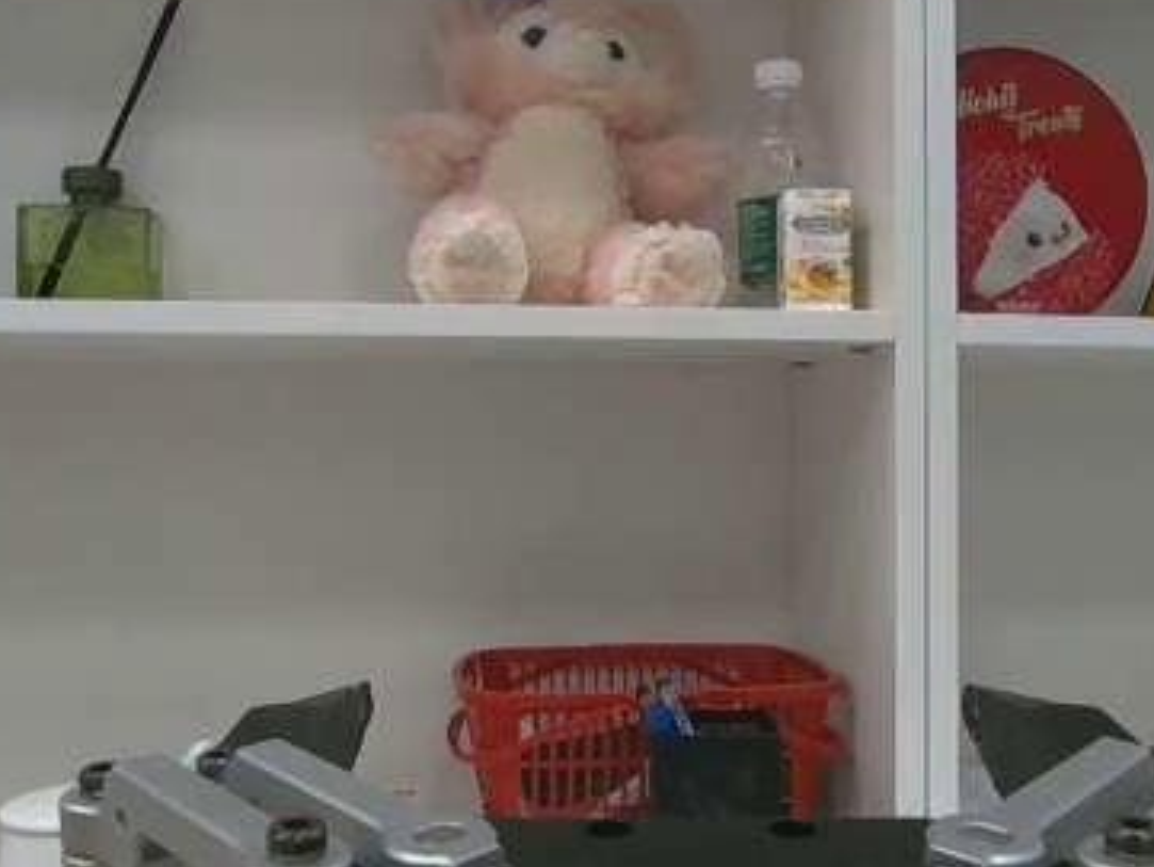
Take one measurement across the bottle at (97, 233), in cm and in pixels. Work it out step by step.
Real size ≈ 9.6 cm
Opposite edges: (17, 233), (161, 233)
Size in the image = 161 − 17 = 144 px
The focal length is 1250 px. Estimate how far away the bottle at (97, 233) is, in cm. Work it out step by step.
Depth = focal length × real size / size in the image = 1250 × 9.6 / 144 = 83.3 cm
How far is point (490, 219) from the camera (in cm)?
71.2
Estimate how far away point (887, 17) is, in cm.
73.5
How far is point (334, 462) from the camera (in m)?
0.902
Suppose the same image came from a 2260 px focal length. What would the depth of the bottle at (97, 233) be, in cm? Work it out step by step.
Depth = focal length × real size / size in the image = 2260 × 9.6 / 144 = 150.7 cm
